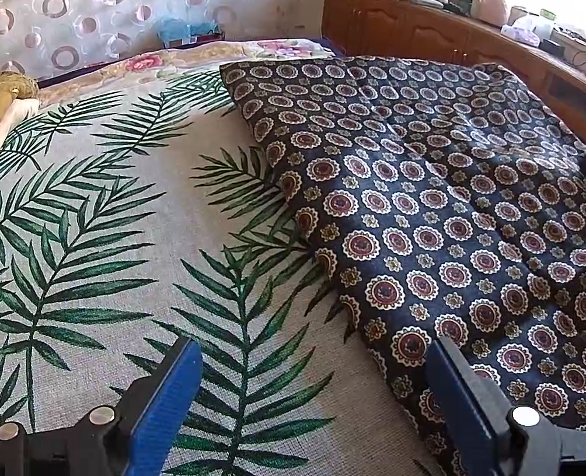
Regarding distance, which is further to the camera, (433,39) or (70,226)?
(433,39)

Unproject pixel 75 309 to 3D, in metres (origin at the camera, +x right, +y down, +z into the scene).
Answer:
(-0.096, 0.030, 0.134)

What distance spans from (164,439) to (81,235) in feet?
0.430

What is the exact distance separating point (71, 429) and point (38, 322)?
8.8 centimetres

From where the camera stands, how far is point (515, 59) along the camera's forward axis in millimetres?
1027

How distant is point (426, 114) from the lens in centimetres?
24.1

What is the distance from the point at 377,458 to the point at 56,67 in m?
2.097

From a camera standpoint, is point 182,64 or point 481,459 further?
point 182,64

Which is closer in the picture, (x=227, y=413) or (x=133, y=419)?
(x=133, y=419)

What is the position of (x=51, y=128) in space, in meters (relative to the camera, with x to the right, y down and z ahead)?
(-0.207, -0.095, 0.247)

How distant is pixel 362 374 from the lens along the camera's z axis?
12.8 cm

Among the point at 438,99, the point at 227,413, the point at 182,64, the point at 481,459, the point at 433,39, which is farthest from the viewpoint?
the point at 433,39

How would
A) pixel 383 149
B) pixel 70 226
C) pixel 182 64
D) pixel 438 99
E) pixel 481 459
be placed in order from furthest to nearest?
1. pixel 182 64
2. pixel 438 99
3. pixel 383 149
4. pixel 70 226
5. pixel 481 459

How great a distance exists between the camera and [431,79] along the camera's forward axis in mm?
277

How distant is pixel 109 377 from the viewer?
0.116 meters

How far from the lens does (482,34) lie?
111.2 cm

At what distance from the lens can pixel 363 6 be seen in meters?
1.626

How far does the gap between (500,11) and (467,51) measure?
352 millimetres

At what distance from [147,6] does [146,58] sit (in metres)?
0.662

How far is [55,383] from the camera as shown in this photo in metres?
0.110

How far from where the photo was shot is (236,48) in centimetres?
126.6

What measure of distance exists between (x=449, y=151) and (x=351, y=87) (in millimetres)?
88

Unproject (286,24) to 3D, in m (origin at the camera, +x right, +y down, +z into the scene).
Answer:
(-0.052, -1.285, 1.900)
